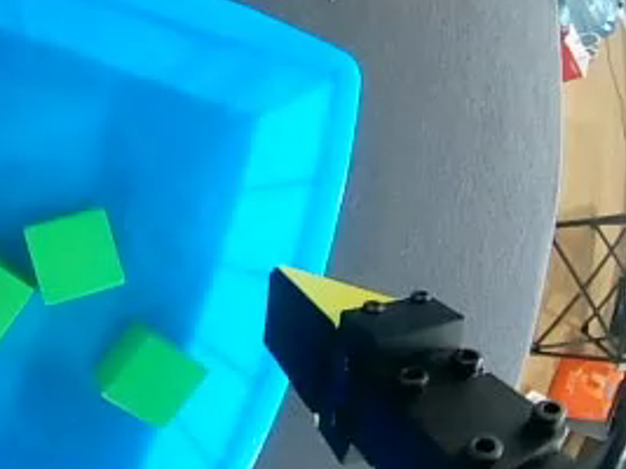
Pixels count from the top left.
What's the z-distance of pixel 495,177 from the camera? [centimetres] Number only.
30.5
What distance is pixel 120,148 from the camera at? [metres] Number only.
0.188
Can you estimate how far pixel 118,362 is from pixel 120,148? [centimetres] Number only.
8.6
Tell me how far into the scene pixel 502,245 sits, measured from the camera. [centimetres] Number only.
31.1
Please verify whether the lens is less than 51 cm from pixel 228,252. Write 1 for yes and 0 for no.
1
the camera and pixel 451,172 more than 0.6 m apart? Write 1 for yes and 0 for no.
0
